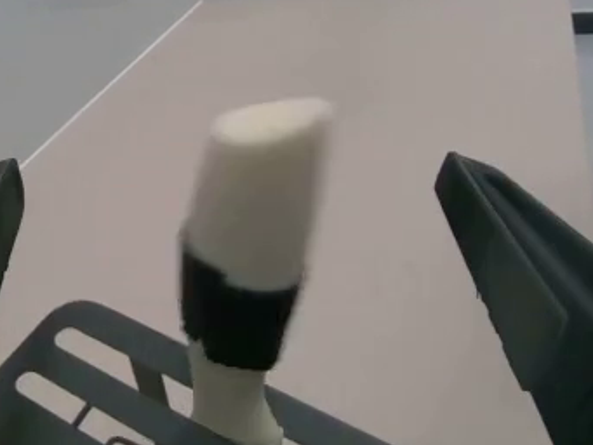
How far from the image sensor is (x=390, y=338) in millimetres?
467

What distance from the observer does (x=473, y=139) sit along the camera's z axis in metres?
0.69

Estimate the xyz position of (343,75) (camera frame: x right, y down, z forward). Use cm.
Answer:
(6.5, -20.8, 81.5)

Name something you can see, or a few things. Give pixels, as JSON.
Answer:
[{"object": "black band", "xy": [239, 317]}]

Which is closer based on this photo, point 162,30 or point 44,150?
point 44,150

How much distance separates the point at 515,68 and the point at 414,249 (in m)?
0.41

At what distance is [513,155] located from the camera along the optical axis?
65.9 cm

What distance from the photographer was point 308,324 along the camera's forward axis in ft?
1.58

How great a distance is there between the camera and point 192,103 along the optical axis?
2.669 feet

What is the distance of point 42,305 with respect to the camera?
0.52 metres

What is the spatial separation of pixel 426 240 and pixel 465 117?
0.765 feet

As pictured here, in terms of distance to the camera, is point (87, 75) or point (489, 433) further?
point (87, 75)

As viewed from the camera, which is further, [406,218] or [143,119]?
[143,119]

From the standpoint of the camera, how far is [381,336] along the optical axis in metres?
0.47

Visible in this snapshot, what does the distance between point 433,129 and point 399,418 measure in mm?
392

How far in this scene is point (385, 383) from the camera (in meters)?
0.43

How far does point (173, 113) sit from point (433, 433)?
1.873 feet

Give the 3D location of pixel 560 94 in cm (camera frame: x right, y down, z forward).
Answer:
(32.0, -15.9, 75.5)
